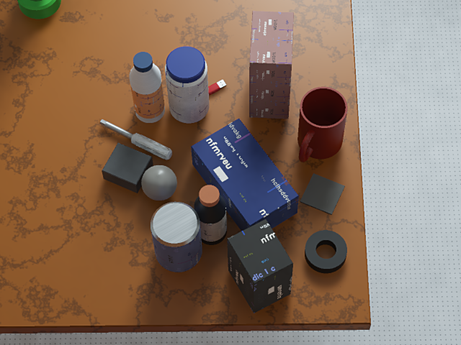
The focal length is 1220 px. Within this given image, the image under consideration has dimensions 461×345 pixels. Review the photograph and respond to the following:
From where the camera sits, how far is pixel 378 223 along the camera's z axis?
103.31 inches

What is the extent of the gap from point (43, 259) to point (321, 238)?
43.7cm

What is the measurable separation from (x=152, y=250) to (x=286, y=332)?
2.227ft

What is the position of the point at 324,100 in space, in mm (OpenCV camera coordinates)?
(151, -116, 1954)

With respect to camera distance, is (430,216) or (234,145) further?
(430,216)

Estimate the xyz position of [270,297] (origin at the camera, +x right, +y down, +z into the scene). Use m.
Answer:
(0.060, 0.189, 1.843)

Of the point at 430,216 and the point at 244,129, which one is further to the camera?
the point at 430,216

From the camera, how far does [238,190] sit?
188.9cm

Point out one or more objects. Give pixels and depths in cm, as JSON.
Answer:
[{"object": "box", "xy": [244, 177], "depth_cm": 189.9}, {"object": "tile", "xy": [322, 194], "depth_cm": 195.2}]

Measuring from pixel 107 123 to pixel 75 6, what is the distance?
253mm

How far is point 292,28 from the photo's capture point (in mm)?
1892

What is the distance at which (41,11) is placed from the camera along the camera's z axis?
2.090m

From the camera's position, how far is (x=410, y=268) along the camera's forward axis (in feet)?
8.453

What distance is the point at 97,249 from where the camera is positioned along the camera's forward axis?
1.919 meters

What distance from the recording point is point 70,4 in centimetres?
212.5

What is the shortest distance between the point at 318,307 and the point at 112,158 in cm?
40.7

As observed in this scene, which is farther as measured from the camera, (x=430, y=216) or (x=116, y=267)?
(x=430, y=216)

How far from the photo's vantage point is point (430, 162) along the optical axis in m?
2.687
